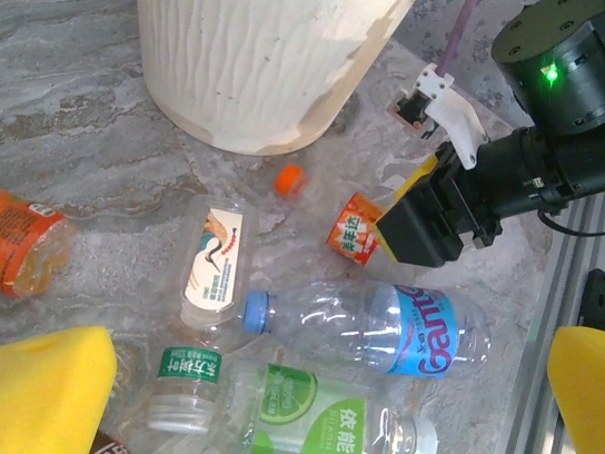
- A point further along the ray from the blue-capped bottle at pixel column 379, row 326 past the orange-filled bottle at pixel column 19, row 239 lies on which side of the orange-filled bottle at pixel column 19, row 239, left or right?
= left
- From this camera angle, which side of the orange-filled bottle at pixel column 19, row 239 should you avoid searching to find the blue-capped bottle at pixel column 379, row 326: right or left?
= left
